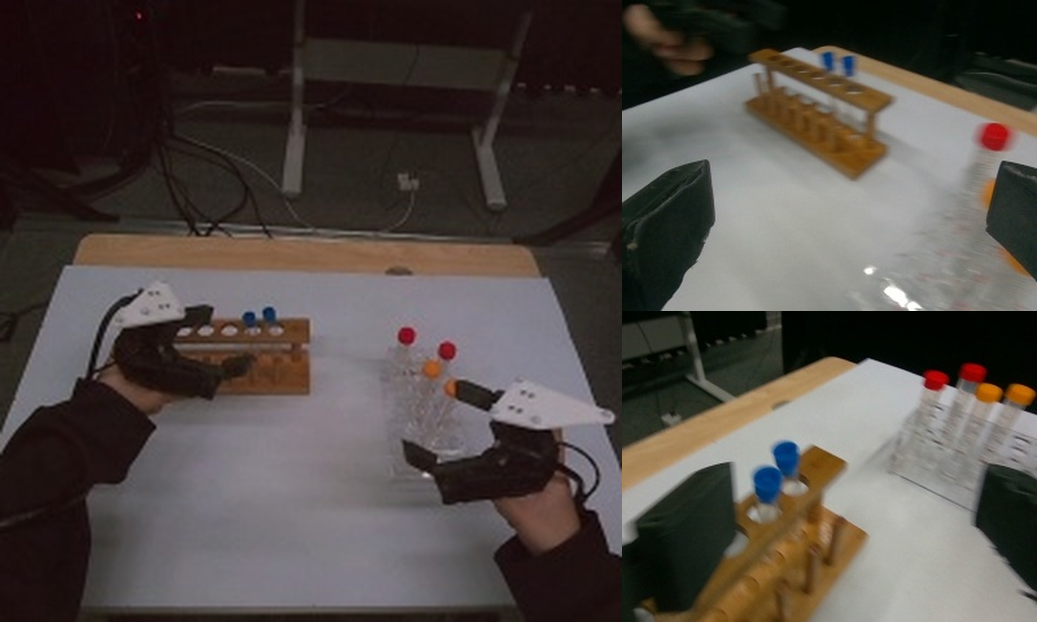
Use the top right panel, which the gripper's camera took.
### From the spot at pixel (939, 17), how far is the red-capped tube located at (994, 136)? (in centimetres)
Approximately 147.8 cm.

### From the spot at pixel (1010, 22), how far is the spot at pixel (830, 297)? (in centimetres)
Approximately 216.8 cm.

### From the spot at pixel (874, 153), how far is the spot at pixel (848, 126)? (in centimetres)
Approximately 6.6 cm.

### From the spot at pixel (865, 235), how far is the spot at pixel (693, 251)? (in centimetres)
Approximately 22.4 cm.

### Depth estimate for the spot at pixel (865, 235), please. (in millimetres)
Approximately 281 mm.

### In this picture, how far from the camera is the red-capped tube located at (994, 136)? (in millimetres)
Approximately 191 mm.

